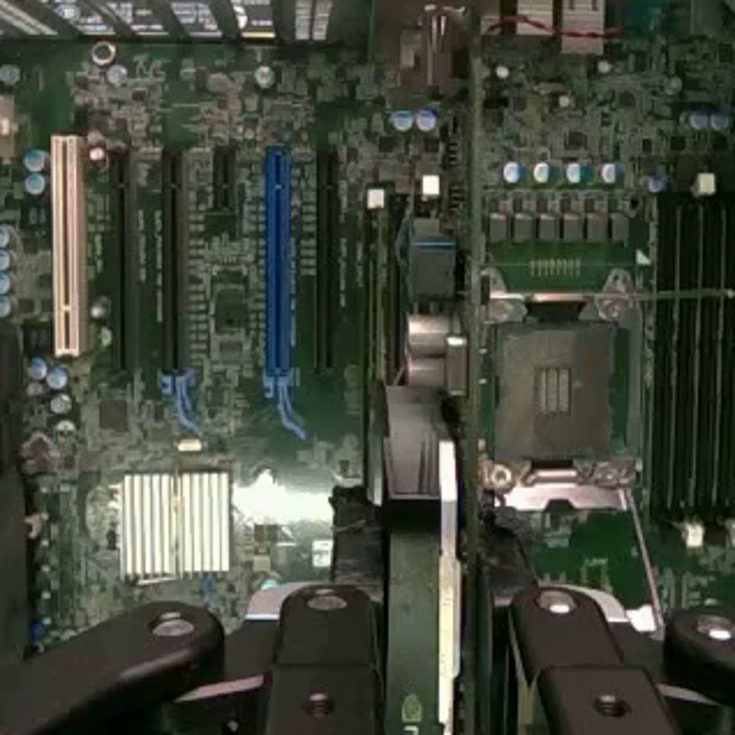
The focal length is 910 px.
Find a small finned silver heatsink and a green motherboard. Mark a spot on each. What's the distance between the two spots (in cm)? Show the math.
Small finned silver heatsink: at (179, 523), depth ≈ 37.2 cm
Green motherboard: at (225, 403), depth ≈ 37.4 cm
Difference across the image ≈ 5.3 cm
Depth difference = 37.4 - 37.2 = 0.2 cm
Total distance = sqrt(difference across the image^2 + depth difference^2) = sqrt(5.3^2 + 0.2^2) = 5.3 cm
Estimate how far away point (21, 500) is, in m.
0.347
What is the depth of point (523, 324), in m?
0.381
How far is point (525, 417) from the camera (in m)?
0.385
